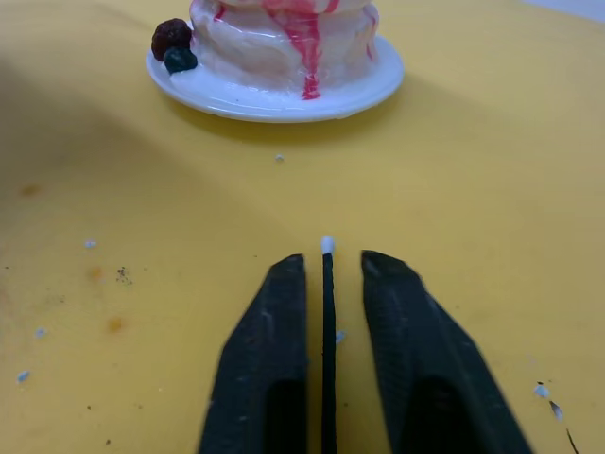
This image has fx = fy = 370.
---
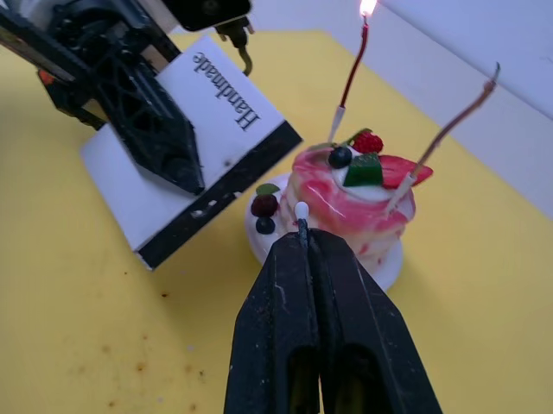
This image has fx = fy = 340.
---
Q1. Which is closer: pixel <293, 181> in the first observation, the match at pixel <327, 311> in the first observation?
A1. The match at pixel <327, 311> in the first observation

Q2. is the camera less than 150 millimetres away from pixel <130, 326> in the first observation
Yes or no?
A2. Yes

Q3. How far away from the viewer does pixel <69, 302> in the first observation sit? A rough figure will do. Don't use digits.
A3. Ninety-seven millimetres

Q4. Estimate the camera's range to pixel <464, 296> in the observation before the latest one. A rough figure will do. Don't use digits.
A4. One hundred two millimetres

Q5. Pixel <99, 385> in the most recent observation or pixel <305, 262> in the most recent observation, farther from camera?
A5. Pixel <99, 385> in the most recent observation

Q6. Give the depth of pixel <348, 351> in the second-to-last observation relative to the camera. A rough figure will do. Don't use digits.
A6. Eighty-nine millimetres

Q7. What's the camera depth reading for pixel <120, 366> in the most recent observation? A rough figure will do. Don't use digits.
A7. One hundred eighty millimetres

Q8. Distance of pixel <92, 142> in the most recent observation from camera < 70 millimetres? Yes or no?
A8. No

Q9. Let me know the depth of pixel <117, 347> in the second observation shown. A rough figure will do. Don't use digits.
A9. One hundred eighty-six millimetres

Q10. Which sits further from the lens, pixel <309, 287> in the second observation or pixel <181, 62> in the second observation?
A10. Pixel <181, 62> in the second observation

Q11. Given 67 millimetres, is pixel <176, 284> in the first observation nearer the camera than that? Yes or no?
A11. No

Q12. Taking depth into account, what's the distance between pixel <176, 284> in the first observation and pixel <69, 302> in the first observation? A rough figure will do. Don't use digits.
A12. Twenty-eight millimetres

